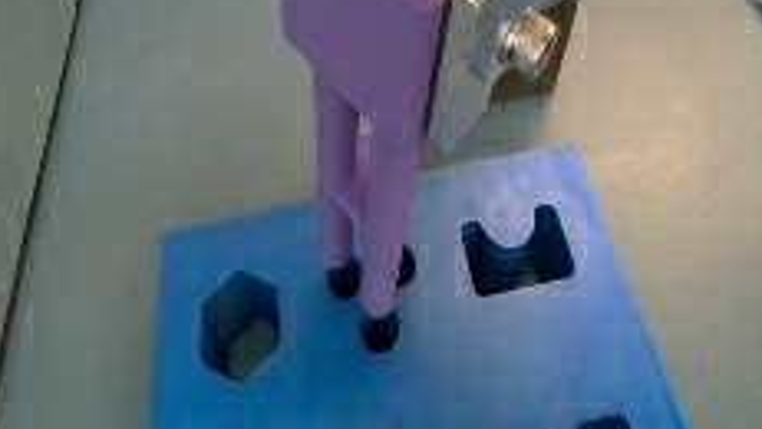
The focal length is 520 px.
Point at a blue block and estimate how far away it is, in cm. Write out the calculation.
Location: (555, 387)
Opposite edges: (159, 353), (654, 353)
Size in pixels = 654 - 159 = 495 px
Actual size ≈ 22.8 cm
Depth = focal length × actual size / size in pixels = 520 × 22.8 / 495 = 24.0 cm
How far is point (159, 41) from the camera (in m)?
0.42
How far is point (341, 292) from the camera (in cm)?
27.6
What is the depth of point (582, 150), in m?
0.34
